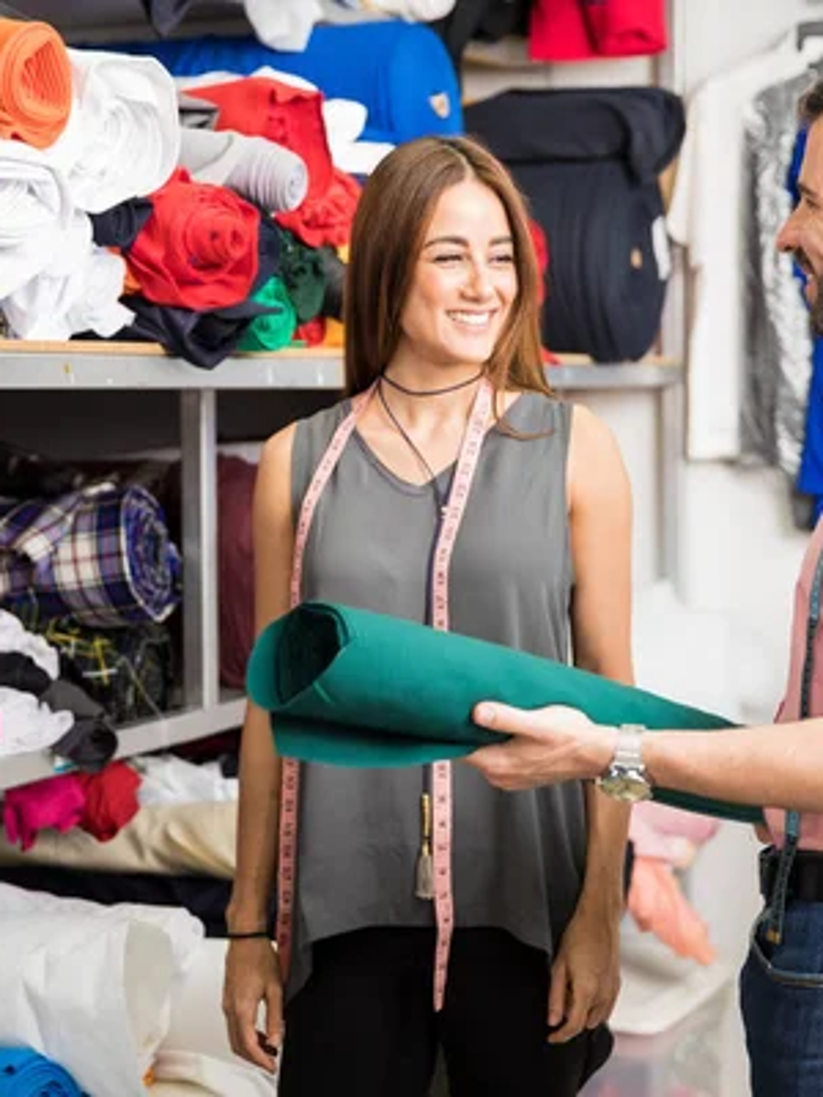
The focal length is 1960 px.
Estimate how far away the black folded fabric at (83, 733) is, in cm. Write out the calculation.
Endpoints: (54, 680), (98, 770)
Real span ≈ 15.1 cm
Span in the image = √((98 − 54)² + (770 − 680)²) = 100 px
Depth = focal length × real span / span in the image = 1960 × 15.1 / 100 = 296.0 cm
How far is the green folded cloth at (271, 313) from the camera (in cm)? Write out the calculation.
Endpoints: (278, 275), (259, 352)
Real span ≈ 12.8 cm
Span in the image = √((278 − 259)² + (352 − 275)²) = 79 px
Depth = focal length × real span / span in the image = 1960 × 12.8 / 79 = 317.6 cm
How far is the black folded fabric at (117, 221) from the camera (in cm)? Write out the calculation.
Endpoints: (89, 216), (150, 216)
Real span ≈ 8.9 cm
Span in the image = 150 − 89 = 61 px
Depth = focal length × real span / span in the image = 1960 × 8.9 / 61 = 286.0 cm
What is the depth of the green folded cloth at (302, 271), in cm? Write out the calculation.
Endpoints: (286, 230), (308, 321)
Real span ≈ 15.6 cm
Span in the image = √((308 − 286)² + (321 − 230)²) = 94 px
Depth = focal length × real span / span in the image = 1960 × 15.6 / 94 = 325.3 cm
